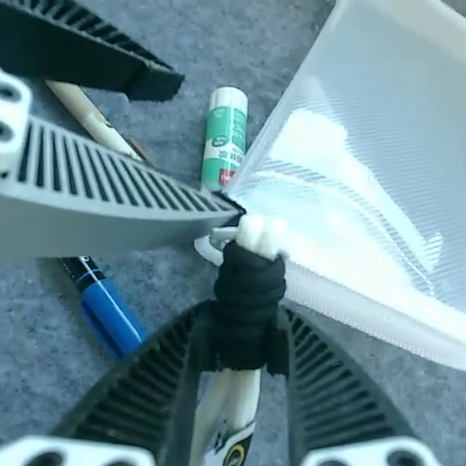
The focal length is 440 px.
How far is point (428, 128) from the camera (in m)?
0.24
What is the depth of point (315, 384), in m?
0.09
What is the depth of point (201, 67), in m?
0.24
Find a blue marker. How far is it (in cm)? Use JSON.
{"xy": [104, 311], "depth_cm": 16.9}
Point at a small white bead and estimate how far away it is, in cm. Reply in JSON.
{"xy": [256, 234], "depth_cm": 10.7}
